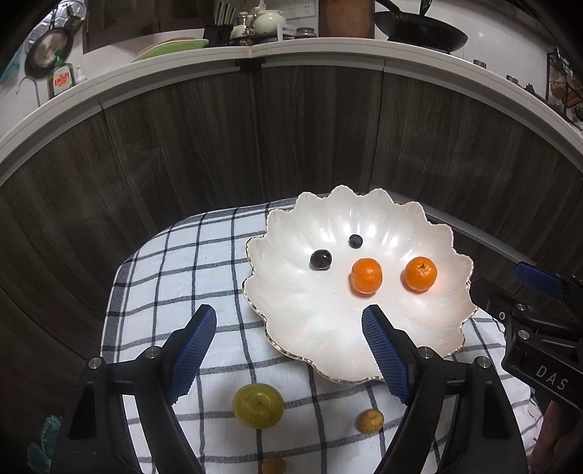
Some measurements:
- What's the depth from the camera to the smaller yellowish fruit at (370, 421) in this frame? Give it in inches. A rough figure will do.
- Its depth is about 6 in.
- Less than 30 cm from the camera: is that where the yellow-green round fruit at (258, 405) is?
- yes
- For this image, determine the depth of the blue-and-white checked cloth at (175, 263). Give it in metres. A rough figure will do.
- Its depth is about 0.33 m.
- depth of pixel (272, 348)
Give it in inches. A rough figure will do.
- The depth is 9 in.
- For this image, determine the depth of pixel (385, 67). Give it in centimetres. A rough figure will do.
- Looks like 33 cm.
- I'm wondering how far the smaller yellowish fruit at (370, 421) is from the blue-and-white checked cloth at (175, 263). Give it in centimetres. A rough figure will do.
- Around 34 cm.
